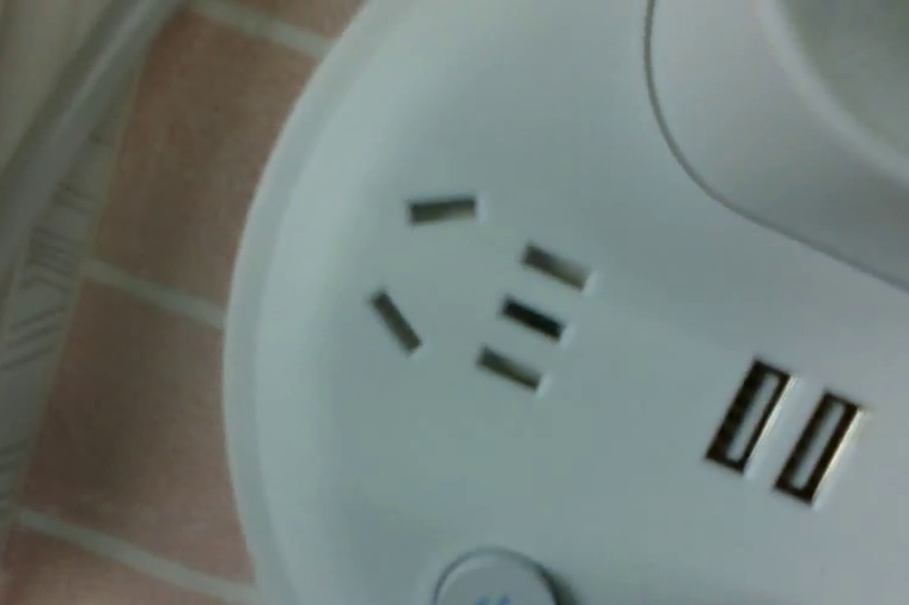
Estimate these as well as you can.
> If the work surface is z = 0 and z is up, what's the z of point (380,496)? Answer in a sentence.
Measured up from the work surface, point (380,496) is at 3.0 centimeters.
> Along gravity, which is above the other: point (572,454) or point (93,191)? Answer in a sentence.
Of point (572,454) and point (93,191), point (572,454) is higher.
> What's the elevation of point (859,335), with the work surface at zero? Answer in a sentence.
Point (859,335) is 3.1 centimeters above the work surface.
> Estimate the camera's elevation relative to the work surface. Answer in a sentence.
The lens's height over the work surface is 15.5 centimeters.
